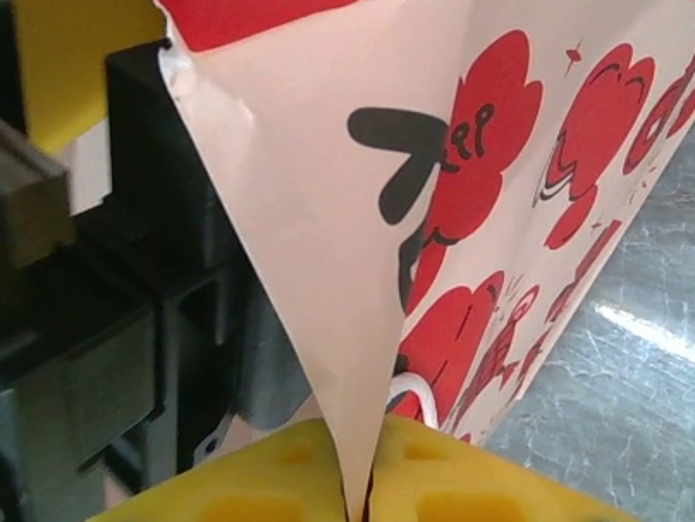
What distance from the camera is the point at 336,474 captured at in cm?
7.6

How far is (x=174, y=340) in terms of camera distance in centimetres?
8.2

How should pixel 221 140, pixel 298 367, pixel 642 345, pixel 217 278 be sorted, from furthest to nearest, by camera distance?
pixel 642 345 > pixel 298 367 > pixel 217 278 > pixel 221 140

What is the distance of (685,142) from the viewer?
27.3 cm

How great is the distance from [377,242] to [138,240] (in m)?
0.031

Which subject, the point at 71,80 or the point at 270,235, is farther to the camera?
the point at 71,80

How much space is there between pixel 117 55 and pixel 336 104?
28 millimetres

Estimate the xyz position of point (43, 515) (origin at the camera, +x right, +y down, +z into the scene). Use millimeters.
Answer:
(-34, 29, 79)

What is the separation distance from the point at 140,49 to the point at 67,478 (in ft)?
0.164

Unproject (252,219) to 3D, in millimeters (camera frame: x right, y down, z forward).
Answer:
(-9, -4, 66)

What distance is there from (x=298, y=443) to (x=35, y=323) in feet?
0.109

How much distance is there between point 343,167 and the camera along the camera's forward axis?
7.0 centimetres

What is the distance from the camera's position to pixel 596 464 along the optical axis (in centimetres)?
33.9

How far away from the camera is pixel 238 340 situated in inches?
3.72

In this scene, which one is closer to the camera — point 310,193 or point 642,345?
point 310,193

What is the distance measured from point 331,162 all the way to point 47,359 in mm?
34

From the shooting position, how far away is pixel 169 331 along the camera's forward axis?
0.081 metres

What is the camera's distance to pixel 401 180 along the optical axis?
7.4 centimetres

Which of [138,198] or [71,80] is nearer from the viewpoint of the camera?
[138,198]

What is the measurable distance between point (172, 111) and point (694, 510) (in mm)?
330

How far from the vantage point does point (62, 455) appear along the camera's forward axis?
0.076 meters

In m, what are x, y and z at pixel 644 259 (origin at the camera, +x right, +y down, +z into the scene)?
(0.132, -0.001, 0.296)

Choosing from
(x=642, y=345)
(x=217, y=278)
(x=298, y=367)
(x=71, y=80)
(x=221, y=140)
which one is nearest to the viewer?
(x=221, y=140)
